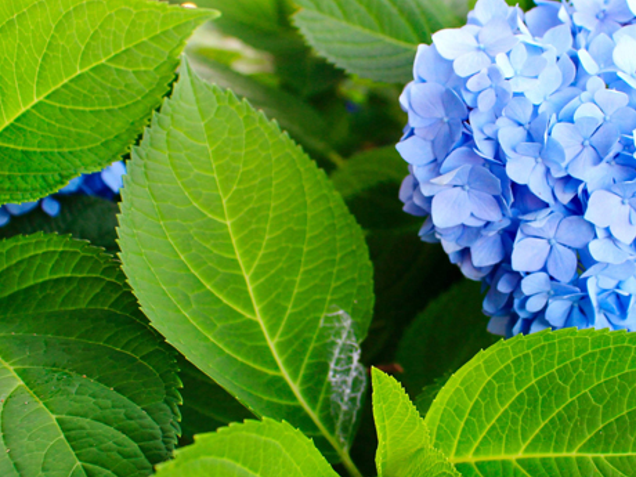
How far back from the lens is the green leaf near <248, 262>?
(a) 28.6 cm
(b) 14.6 cm
(c) 56.0 cm
(d) 109.6 cm
Answer:
a
Does the camera see pixel <455, 155> from a shorter distance than pixel <403, 20>?
(a) Yes
(b) No
Answer:
a
Pixel <262, 321> closer than 10 cm to the lens?
(a) Yes
(b) No
Answer:
b
